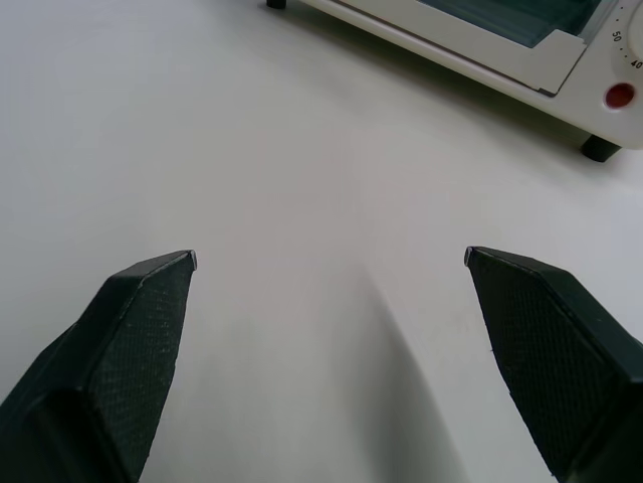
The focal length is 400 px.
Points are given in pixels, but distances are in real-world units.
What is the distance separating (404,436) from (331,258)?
0.207ft

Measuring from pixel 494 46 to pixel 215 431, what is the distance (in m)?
0.24

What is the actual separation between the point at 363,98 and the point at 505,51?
8.4 centimetres

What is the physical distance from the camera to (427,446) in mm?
104

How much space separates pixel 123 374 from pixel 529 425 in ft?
0.24

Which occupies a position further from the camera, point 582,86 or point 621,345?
point 582,86

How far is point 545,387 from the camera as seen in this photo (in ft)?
0.23

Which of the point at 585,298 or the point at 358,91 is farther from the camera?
the point at 358,91

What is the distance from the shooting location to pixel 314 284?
0.448 ft

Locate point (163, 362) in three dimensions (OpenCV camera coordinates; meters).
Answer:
(-0.031, 0.025, 0.079)

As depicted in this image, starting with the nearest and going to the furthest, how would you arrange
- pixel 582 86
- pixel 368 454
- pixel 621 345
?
1. pixel 621 345
2. pixel 368 454
3. pixel 582 86

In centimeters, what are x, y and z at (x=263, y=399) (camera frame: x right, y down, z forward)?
(-1.4, 4.2, 10.5)

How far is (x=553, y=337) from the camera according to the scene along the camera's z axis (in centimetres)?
6.7

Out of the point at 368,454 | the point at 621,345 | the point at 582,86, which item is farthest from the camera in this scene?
the point at 582,86

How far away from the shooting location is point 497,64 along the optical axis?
0.23 metres

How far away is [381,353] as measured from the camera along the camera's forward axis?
0.400 ft

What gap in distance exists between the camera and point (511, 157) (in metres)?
0.22

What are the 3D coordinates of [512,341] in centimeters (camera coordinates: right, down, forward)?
(4.0, 2.1, 8.0)

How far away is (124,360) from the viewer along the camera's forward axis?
2.51 inches

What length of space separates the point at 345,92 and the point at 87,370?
0.736 ft

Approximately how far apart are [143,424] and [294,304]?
65 mm

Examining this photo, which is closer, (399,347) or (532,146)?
(399,347)

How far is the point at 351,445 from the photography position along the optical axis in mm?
103
